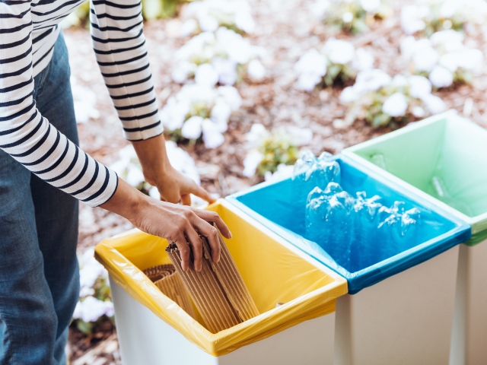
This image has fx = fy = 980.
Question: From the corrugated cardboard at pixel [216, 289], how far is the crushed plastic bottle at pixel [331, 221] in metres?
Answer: 0.27 meters.

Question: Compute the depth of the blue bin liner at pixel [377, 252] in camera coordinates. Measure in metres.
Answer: 1.76 meters.

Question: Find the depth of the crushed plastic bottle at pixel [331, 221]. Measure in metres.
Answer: 1.71 meters.

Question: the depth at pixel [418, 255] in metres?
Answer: 1.57 meters.

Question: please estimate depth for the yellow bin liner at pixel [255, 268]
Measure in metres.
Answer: 1.72 meters.

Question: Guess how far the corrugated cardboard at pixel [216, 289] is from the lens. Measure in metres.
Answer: 1.54 meters.

